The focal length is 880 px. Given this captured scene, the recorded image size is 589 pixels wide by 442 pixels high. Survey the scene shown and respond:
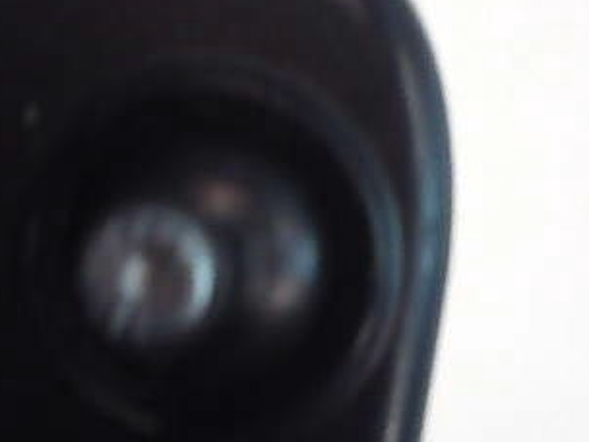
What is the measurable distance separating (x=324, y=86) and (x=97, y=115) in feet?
0.063

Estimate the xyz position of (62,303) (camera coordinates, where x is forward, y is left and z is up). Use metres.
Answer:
(0.076, 0.020, -0.007)

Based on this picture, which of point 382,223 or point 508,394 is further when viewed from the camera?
point 508,394

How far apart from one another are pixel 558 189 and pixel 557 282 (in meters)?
0.012

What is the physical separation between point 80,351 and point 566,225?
64mm

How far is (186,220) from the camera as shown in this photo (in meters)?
0.074

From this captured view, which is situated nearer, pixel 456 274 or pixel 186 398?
pixel 186 398

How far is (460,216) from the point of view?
0.368 feet

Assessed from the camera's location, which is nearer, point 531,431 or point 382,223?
point 382,223

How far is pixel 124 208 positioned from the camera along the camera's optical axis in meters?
0.075

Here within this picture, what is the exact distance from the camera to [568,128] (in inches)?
4.30

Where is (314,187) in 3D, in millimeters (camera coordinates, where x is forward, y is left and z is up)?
(75, -2, 3)

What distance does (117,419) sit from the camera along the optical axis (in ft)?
0.249

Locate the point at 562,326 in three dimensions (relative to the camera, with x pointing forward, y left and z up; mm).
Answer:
(113, -34, -13)

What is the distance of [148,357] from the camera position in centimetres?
7.5

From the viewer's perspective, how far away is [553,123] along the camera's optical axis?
109mm

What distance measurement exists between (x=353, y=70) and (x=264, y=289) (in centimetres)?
2.0

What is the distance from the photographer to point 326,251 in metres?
0.075

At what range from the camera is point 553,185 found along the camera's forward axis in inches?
4.35

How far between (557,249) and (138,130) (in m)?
0.059
